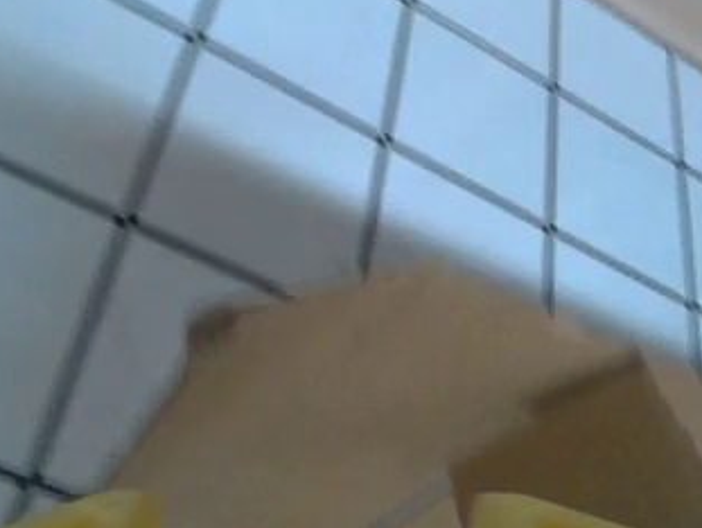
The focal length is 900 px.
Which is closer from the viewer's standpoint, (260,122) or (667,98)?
(260,122)

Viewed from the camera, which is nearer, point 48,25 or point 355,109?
point 48,25

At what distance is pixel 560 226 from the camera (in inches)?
18.08

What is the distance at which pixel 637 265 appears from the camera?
48.1 cm

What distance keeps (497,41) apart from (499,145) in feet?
0.244

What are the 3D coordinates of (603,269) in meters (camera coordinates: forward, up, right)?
(0.464, -0.002, 0.128)

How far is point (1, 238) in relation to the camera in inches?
11.67

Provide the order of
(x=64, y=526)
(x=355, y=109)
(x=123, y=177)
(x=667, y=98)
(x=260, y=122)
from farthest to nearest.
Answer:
(x=667, y=98) → (x=355, y=109) → (x=260, y=122) → (x=123, y=177) → (x=64, y=526)

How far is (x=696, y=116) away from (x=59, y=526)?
570mm

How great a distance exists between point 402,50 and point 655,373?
295 millimetres

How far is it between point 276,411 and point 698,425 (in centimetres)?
8.7

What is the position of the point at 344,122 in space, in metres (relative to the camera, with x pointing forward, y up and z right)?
(0.407, 0.065, -0.003)

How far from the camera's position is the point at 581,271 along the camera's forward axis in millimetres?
453

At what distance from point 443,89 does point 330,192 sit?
0.108 metres

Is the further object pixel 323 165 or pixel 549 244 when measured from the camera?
pixel 549 244

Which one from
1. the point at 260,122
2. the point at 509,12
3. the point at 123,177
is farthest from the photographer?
the point at 509,12

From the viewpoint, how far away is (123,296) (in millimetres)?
313

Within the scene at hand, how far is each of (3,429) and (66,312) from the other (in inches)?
1.77

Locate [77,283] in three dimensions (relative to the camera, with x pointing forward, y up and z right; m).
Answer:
(0.306, -0.007, -0.095)

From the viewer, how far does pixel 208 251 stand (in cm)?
34.0

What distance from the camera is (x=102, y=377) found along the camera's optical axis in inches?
11.68

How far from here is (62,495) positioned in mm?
274

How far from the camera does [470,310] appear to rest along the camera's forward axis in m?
0.194
